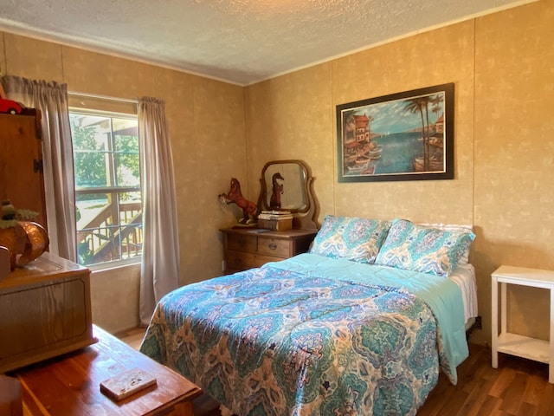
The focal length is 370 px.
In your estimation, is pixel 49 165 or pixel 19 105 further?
pixel 49 165

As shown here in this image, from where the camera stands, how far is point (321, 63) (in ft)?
11.7

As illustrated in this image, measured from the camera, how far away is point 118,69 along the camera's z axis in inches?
127

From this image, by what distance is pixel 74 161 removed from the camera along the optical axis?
3.06 meters

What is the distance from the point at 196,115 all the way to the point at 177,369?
2.55m

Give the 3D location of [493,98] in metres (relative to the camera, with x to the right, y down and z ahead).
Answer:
(1.56, -0.79, 2.65)

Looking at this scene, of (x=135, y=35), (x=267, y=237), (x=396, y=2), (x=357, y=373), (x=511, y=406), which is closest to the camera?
(x=357, y=373)

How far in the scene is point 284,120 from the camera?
3949 millimetres

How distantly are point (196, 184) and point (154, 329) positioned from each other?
1896 millimetres

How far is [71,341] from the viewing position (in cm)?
107

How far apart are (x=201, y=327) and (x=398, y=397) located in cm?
101

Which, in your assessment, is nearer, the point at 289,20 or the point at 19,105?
the point at 19,105

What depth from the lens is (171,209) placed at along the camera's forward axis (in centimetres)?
349

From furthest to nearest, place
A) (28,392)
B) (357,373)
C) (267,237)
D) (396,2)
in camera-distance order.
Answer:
(267,237) > (396,2) > (357,373) > (28,392)

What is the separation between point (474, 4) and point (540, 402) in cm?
251

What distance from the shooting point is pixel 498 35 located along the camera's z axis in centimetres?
260

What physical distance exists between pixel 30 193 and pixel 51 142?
0.82 m

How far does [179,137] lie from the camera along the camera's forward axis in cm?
367

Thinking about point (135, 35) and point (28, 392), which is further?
point (135, 35)

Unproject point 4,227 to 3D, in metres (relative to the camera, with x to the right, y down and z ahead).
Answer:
(-0.76, 0.05, 1.03)

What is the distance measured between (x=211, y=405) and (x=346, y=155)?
7.64 ft

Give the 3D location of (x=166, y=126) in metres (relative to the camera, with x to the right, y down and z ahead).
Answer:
(-1.04, -0.77, 3.49)

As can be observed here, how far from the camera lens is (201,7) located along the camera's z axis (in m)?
2.40
